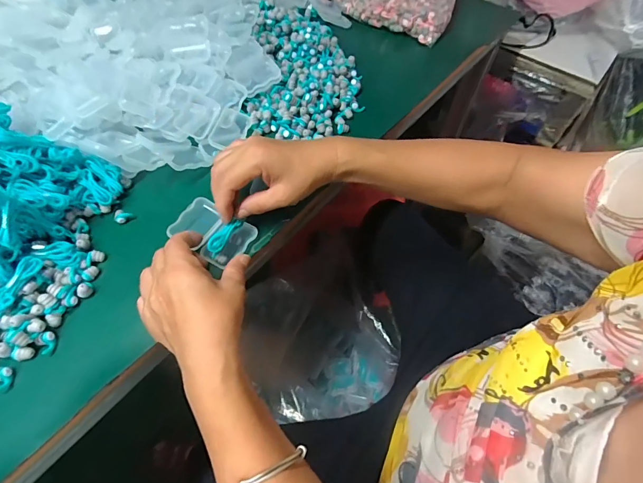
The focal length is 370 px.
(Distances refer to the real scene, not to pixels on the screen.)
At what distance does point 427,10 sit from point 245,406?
2.016 ft

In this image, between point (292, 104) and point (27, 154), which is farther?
point (292, 104)

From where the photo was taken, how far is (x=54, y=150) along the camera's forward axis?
37.6 cm

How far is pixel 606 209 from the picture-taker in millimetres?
257

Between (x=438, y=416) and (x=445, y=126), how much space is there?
0.73 metres

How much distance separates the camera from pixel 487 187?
354 millimetres

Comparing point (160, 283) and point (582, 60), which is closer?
point (160, 283)

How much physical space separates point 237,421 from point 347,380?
0.52 metres

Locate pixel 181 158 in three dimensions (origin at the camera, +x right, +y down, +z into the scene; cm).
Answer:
(-16.5, -9.9, 43.4)

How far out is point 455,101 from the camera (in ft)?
2.75

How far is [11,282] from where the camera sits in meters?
0.31

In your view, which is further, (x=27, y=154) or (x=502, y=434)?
(x=27, y=154)

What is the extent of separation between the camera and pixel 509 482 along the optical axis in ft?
0.72

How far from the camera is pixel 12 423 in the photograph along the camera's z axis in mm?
280

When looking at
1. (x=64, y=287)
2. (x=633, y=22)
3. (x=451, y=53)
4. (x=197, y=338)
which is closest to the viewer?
(x=197, y=338)

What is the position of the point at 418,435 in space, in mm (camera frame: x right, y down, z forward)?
(93, 186, 351)

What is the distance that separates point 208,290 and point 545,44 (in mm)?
841

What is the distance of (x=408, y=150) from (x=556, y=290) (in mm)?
634

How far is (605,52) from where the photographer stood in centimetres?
74.2

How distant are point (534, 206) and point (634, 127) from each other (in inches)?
25.68

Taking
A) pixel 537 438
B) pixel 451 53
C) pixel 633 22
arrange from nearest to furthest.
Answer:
pixel 537 438 → pixel 451 53 → pixel 633 22

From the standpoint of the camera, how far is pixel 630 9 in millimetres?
716

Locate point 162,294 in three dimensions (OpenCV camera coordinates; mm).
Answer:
(-126, 42, 291)
